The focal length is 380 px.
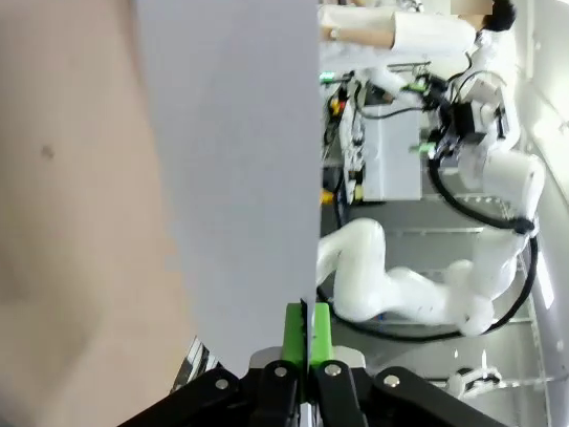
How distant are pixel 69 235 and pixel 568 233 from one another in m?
3.533

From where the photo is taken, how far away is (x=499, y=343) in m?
3.041

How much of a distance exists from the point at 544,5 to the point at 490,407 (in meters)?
3.760

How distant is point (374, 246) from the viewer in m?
0.867

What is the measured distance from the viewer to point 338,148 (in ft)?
8.234

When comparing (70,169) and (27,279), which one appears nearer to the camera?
(27,279)

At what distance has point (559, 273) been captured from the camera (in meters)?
2.766

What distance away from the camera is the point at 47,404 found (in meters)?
0.277

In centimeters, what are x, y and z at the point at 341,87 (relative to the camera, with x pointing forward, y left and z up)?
(245.6, -38.1, 85.5)

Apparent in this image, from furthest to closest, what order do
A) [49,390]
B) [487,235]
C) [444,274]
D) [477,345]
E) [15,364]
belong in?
[477,345]
[444,274]
[487,235]
[49,390]
[15,364]

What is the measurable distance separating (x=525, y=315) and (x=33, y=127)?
4.050 meters

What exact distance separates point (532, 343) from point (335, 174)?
8.269 ft

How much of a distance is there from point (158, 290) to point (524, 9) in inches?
175.82

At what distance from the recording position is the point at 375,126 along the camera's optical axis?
2335mm

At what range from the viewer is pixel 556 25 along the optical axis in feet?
8.109

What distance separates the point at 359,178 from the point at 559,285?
2.190m

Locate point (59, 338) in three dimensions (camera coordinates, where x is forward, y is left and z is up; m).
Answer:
(0.305, 0.217, -0.120)

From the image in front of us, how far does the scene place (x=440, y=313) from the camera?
35.51 inches

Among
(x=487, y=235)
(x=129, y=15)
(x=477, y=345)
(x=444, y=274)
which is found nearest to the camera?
(x=129, y=15)

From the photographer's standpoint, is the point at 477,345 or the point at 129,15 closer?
the point at 129,15

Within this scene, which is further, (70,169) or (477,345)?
(477,345)

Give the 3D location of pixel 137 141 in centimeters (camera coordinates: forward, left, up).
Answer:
(42.7, 17.7, 8.6)

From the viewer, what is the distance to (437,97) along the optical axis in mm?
541
